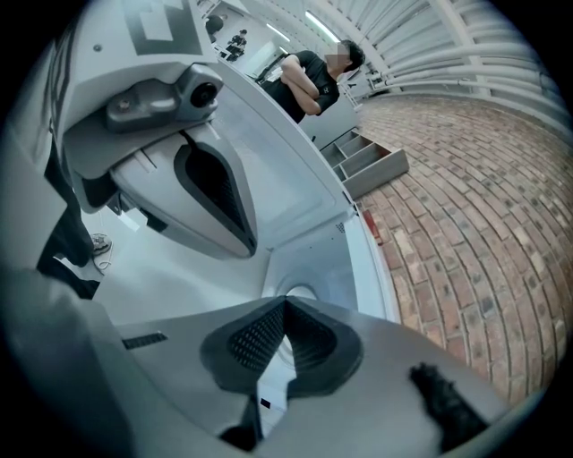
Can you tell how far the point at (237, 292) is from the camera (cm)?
26.1

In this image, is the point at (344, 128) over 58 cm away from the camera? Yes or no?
Yes.

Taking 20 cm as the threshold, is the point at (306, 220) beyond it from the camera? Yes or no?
Yes.

